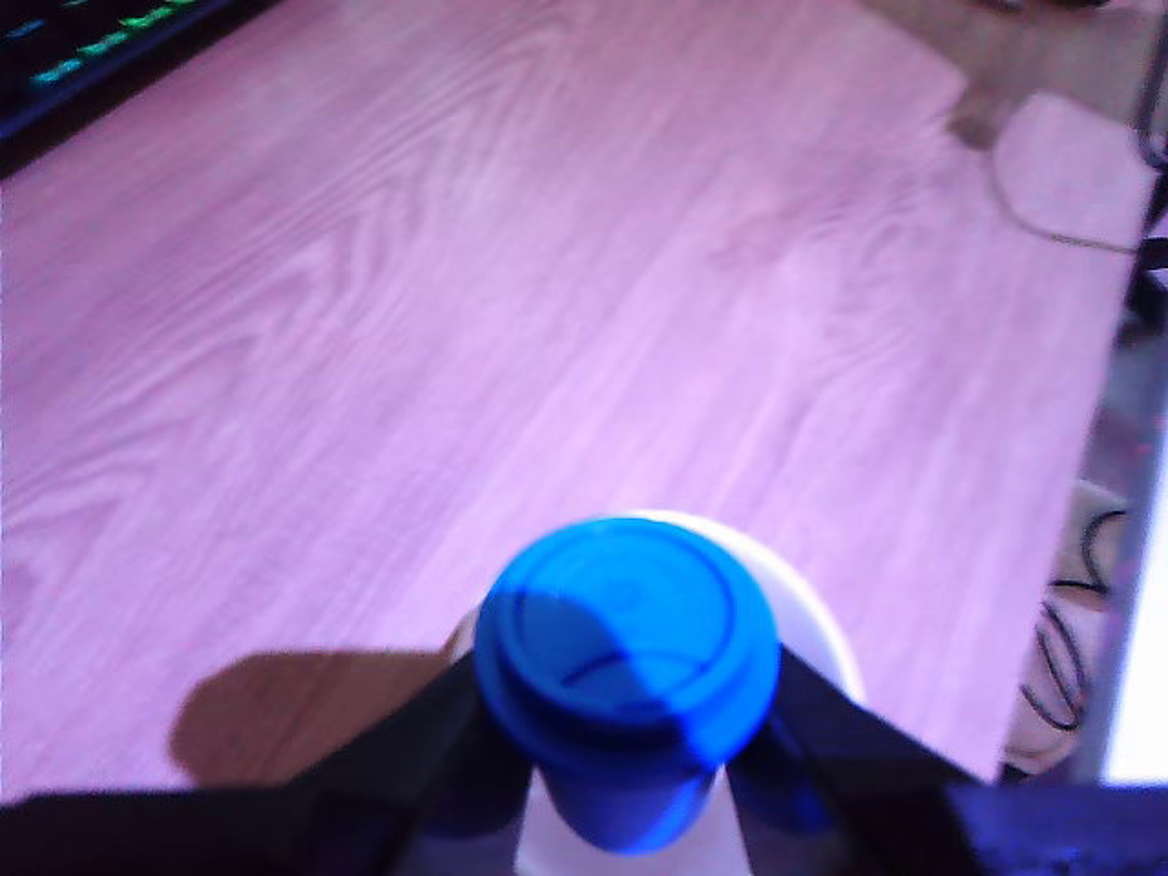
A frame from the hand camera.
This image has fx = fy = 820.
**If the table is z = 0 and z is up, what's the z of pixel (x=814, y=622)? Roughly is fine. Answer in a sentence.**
Measured up from the table, pixel (x=814, y=622) is at 8 centimeters.

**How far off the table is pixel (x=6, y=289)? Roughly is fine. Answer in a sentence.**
Measured up from the table, pixel (x=6, y=289) is at 0 centimeters.

